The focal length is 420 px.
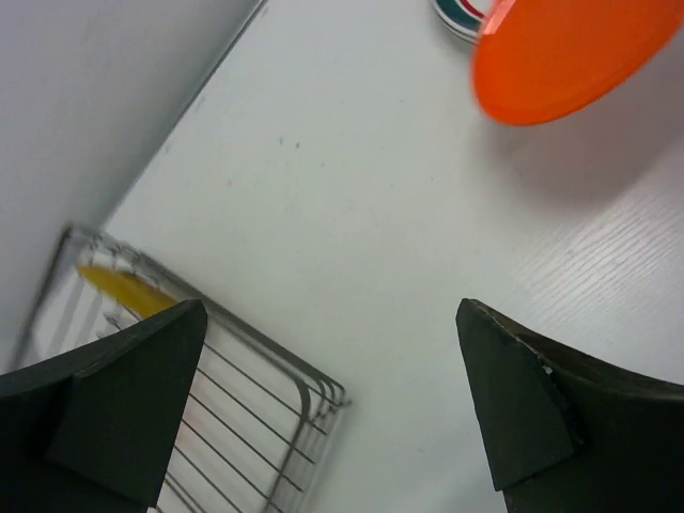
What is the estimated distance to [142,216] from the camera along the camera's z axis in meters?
0.604

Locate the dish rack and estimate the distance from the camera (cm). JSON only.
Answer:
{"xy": [267, 395], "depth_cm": 43.4}

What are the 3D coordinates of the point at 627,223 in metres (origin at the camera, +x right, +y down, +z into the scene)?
(0.215, -0.024, 0.306)

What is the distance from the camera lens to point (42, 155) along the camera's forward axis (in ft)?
1.922

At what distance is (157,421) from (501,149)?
13.63 inches

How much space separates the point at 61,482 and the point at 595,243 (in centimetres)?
34.7

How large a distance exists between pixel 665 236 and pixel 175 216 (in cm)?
53.7

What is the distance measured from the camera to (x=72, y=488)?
7.9 cm

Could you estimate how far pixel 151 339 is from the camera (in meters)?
0.109

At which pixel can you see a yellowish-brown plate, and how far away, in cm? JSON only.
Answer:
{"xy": [128, 289], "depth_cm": 39.7}

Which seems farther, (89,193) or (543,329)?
(89,193)

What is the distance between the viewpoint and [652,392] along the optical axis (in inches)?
2.45

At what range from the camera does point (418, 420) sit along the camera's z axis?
35.6 cm

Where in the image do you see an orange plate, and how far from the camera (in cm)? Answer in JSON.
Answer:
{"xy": [566, 53], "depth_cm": 25.1}

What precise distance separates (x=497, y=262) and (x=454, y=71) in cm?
19.3

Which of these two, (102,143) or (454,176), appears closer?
(454,176)

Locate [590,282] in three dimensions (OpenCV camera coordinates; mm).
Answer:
(189, 20, 312)

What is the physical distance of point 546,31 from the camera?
26.3 cm

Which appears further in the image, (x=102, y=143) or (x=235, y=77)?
(x=102, y=143)

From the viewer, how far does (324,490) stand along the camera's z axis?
1.267ft
